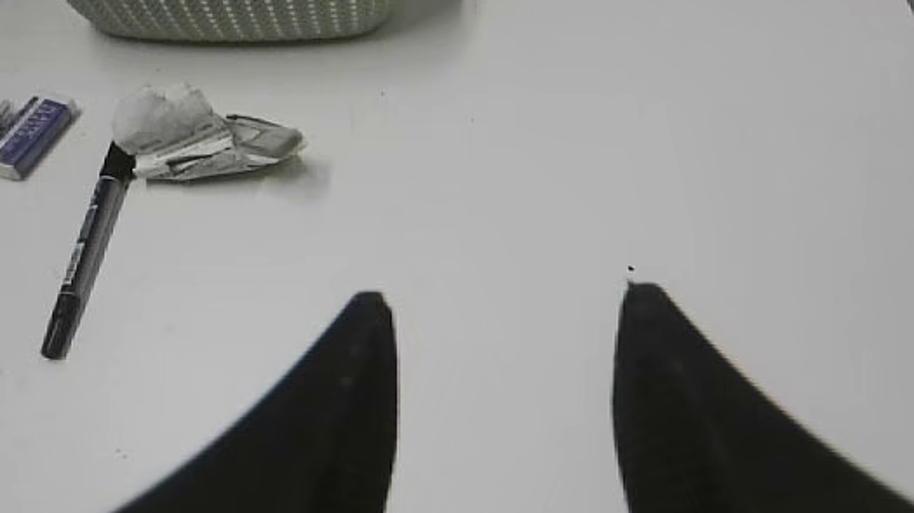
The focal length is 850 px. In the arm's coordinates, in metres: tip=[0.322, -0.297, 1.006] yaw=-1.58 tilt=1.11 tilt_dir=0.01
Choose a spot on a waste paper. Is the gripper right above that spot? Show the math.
Waste paper: pixel (194, 129)
Where the gripper would land: below the image
Error right in the image ~ -0.151 m
Error up in the image ~ 0.217 m
Image right, in the arm's axes = (cos(yaw), sin(yaw)) = (cos(-1.58), sin(-1.58)) = (-0.009, -1.000)
Image up, in the arm's axes = (-sin(yaw), cos(yaw)) = (1.000, -0.009)
Move = error right * image right + error up * image up = -0.151 * (-0.009, -1.000) + 0.217 * (1.000, -0.009) = (0.218, 0.149) m
Target = tip + move = (0.322, -0.297) + (0.218, 0.149) = (0.540, -0.148) m
Distance to move = sqrt(0.218**2 + 0.149**2) = 0.264 m
Lined up (within 0.02 m)? 0.264 >= 0.02, so no
